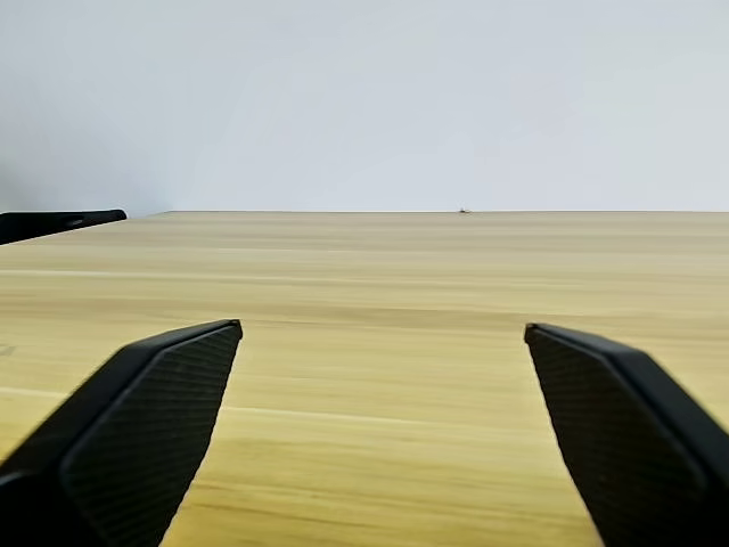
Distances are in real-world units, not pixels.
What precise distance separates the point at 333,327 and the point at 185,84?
0.573 metres

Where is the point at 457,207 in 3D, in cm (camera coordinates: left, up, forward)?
(-14.6, 14.9, 58.7)

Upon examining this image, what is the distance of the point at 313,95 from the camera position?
551 millimetres

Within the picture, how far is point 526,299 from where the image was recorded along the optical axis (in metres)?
0.292

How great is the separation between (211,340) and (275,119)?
594 mm

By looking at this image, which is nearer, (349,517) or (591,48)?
(349,517)

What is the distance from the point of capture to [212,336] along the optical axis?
0.275 feet

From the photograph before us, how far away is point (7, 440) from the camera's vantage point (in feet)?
0.517

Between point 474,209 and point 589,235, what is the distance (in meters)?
0.183

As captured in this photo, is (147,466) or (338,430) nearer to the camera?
(147,466)

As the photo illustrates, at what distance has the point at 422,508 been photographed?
0.127 m

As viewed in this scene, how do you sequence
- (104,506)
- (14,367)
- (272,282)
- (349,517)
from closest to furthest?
(104,506), (349,517), (14,367), (272,282)

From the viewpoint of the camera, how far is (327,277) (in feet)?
1.166

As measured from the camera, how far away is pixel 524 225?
1.667 ft

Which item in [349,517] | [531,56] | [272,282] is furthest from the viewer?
[531,56]

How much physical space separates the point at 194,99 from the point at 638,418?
72.8 centimetres

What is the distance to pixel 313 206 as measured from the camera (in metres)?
0.631

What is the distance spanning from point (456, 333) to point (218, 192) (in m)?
0.580

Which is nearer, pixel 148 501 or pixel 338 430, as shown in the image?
pixel 148 501

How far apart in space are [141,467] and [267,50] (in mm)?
642

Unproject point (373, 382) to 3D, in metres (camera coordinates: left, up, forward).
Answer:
(-0.001, -0.051, 0.200)

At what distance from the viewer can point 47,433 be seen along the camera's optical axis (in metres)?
0.049

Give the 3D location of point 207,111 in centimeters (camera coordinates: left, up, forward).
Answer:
(28.2, 31.6, 59.3)
